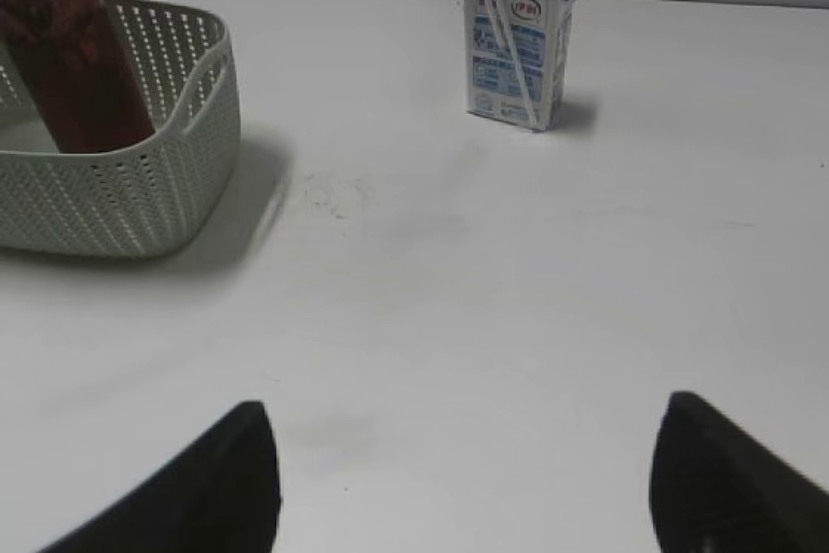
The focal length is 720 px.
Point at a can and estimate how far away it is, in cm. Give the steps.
Pixel: (82, 67)
Endpoints: (22, 80), (119, 39)
Size in pixels = √((119 - 22)² + (80 - 39)²) = 105 px
Physical size ≈ 5.3 cm
Depth = focal length · physical size / size in pixels = 720 · 5.3 / 105 = 36.3 cm
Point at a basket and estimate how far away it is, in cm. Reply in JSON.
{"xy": [135, 185], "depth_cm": 36.8}
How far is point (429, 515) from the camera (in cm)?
33.2
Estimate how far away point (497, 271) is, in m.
0.427
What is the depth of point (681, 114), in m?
0.522
